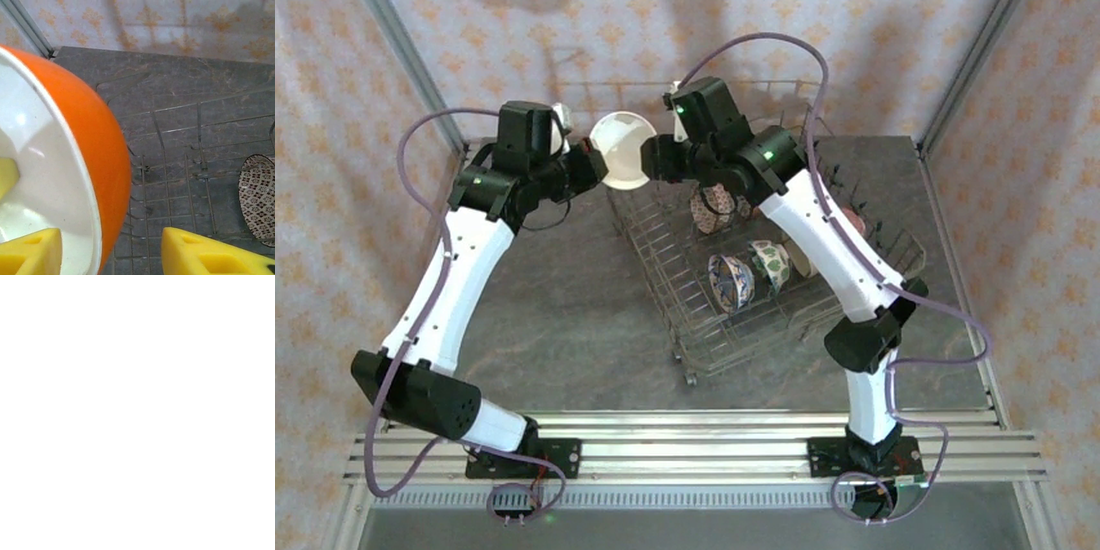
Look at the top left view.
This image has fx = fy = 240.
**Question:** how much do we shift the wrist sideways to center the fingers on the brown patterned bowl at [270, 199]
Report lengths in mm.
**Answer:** right by 233 mm

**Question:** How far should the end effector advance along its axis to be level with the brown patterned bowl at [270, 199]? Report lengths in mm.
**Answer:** 215 mm

